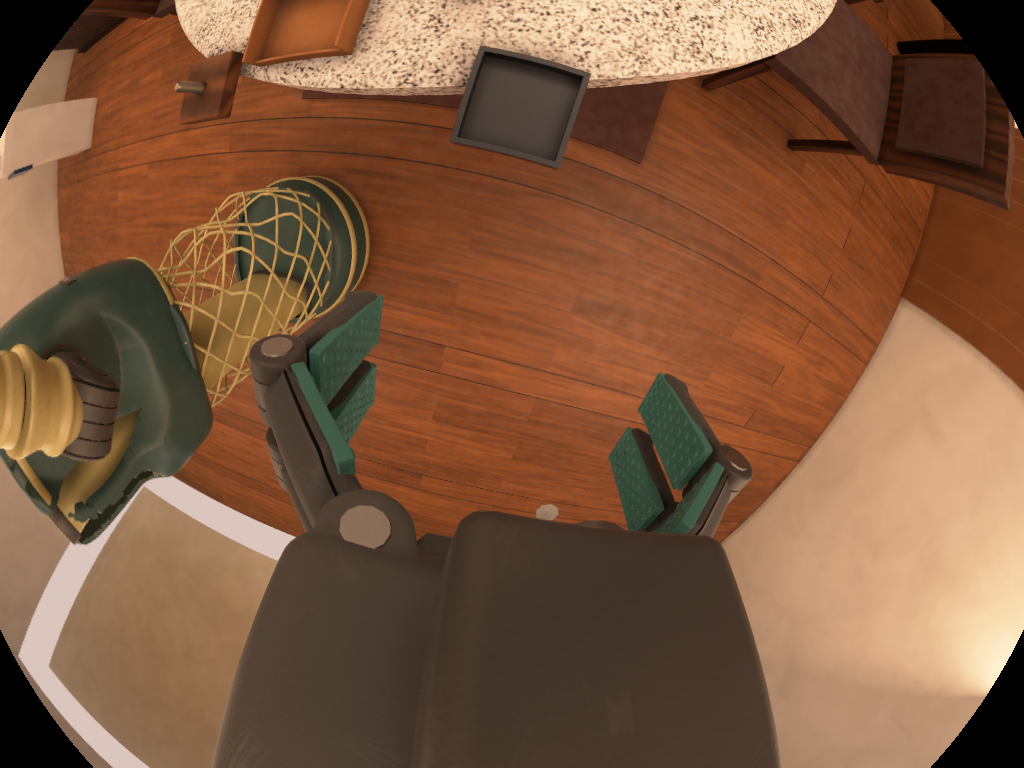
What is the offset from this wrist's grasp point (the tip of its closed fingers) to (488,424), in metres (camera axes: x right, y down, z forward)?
(-0.112, 0.192, 1.491)

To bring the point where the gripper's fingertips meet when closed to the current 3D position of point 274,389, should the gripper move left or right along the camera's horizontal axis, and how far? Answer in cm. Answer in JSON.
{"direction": "left", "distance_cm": 5.6}

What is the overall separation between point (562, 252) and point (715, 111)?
0.852 meters

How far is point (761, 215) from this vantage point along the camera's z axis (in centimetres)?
101.5

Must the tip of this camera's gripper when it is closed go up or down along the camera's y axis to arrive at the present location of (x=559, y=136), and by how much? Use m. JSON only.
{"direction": "up", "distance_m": 0.314}

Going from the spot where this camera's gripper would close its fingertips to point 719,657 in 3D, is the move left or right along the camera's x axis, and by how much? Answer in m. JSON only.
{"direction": "right", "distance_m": 0.019}

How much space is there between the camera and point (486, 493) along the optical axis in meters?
1.917

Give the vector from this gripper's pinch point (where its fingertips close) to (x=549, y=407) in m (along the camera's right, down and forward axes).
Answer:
(0.172, 0.106, 1.425)

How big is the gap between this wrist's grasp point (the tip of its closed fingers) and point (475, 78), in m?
0.406

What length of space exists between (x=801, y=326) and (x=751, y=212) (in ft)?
2.210

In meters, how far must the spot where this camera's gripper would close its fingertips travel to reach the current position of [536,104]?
0.402

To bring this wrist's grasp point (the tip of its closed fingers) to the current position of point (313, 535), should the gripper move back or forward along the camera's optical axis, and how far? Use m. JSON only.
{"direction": "back", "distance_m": 0.096}

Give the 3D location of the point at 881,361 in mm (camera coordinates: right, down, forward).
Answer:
(2304, -140, 1230)

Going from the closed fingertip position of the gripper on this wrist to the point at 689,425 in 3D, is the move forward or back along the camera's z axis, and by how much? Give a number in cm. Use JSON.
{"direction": "back", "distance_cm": 3.2}

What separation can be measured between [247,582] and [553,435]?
378.6 cm

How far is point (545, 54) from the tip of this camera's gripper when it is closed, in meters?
0.463

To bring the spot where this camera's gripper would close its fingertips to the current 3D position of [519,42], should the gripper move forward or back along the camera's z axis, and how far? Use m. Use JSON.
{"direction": "forward", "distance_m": 0.152}

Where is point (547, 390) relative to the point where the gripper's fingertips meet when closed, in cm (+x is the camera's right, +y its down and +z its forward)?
(15.8, 2.7, 137.4)

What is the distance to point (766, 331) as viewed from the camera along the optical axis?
1.294 meters

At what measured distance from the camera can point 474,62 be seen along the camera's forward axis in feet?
0.925
